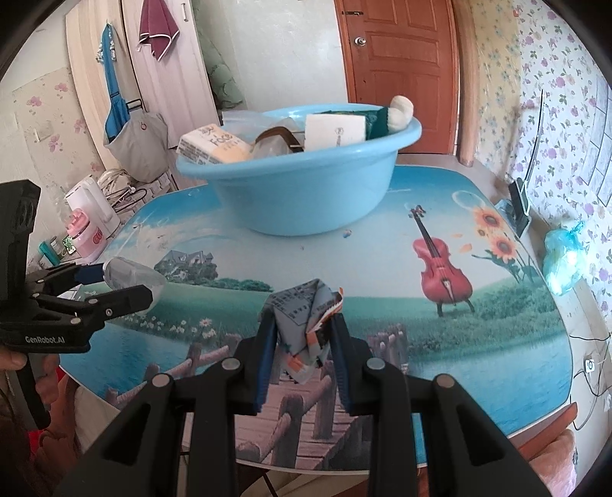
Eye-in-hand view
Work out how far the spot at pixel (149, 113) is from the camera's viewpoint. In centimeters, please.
69.8 cm.
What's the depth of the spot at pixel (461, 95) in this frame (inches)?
44.3 in.
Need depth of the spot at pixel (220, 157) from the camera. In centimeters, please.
16.2 cm.
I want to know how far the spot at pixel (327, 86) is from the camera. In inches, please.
49.3 in.
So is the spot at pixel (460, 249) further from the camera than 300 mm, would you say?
No.
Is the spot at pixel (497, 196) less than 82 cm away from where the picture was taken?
No.
